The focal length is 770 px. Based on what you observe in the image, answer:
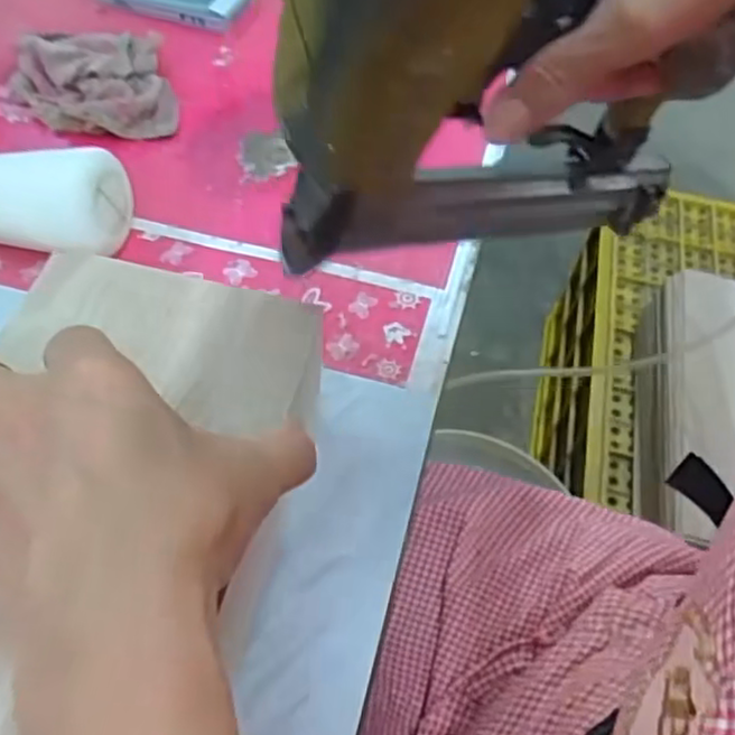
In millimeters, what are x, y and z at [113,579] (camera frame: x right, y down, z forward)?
(-63, 53, 191)

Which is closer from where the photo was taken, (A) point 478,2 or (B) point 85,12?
(A) point 478,2

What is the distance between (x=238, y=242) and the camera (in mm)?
498

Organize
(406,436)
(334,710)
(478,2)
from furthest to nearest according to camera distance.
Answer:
(406,436) → (334,710) → (478,2)

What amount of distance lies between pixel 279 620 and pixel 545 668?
5.27 inches

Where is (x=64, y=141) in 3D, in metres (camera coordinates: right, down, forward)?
(-0.221, -0.164, 0.557)

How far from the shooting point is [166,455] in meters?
0.228

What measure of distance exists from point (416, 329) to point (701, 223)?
2.719 feet

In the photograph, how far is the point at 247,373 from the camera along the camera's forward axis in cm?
32.0

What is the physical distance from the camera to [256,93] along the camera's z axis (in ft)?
1.947

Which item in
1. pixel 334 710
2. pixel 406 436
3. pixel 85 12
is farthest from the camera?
pixel 85 12

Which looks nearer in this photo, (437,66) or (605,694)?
(437,66)

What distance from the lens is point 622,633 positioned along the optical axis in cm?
36.8

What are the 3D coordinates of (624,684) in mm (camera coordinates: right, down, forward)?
(113, 139, 337)

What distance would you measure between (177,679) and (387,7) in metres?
0.182

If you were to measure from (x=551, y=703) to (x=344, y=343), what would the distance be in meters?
0.219

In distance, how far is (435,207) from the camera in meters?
0.332

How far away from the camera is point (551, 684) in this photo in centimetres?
36.5

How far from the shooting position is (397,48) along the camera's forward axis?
0.224m

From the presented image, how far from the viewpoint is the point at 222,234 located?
1.650ft

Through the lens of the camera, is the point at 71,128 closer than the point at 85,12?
Yes

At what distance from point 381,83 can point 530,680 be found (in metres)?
0.288

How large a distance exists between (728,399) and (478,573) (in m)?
0.496
